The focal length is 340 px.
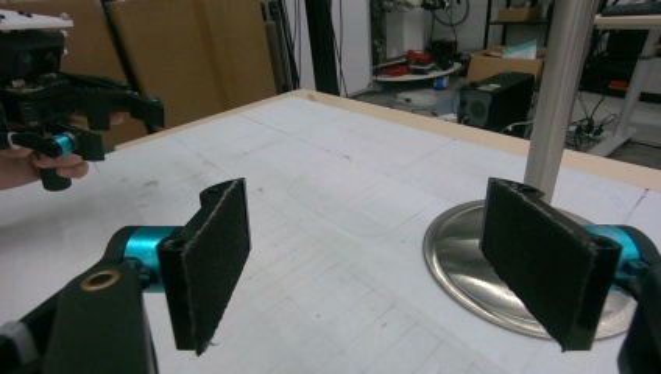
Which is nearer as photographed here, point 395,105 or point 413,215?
point 413,215

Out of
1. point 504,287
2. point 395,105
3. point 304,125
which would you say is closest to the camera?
point 504,287

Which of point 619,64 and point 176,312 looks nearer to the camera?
point 176,312

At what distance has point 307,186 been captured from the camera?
15.26 inches

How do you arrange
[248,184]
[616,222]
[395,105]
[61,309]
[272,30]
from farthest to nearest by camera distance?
[395,105] → [272,30] → [248,184] → [616,222] → [61,309]

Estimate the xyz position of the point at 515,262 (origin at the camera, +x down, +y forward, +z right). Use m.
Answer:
(0.022, 0.095, 0.052)

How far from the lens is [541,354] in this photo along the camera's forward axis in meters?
0.191

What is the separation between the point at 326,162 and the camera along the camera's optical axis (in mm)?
432

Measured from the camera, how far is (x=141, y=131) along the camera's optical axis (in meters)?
1.767

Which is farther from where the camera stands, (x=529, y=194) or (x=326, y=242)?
(x=326, y=242)

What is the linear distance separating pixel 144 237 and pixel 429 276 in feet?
0.709

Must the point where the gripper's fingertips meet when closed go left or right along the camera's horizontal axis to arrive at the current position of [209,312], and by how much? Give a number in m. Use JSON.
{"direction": "left", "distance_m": 0.037}

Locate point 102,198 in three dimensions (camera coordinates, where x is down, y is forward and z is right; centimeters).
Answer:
(1.5, 41.7, -28.3)

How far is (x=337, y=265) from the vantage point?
0.890ft

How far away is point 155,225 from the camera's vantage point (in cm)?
35.3

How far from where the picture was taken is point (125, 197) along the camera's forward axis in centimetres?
41.3

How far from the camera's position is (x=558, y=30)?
18.0cm

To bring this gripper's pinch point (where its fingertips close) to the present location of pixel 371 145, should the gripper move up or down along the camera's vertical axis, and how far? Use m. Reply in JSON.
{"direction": "up", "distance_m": 0.062}

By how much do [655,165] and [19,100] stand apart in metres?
2.108

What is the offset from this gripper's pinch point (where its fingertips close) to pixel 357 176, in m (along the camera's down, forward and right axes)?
(-0.017, 0.279, 0.023)

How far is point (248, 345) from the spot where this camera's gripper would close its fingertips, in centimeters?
15.5

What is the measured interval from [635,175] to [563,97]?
0.240 meters

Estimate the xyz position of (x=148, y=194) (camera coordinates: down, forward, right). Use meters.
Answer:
(0.009, 0.414, -0.223)

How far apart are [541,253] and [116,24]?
6.438 ft

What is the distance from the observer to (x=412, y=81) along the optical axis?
9.913ft

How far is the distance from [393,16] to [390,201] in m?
3.047

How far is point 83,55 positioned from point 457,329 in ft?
6.317
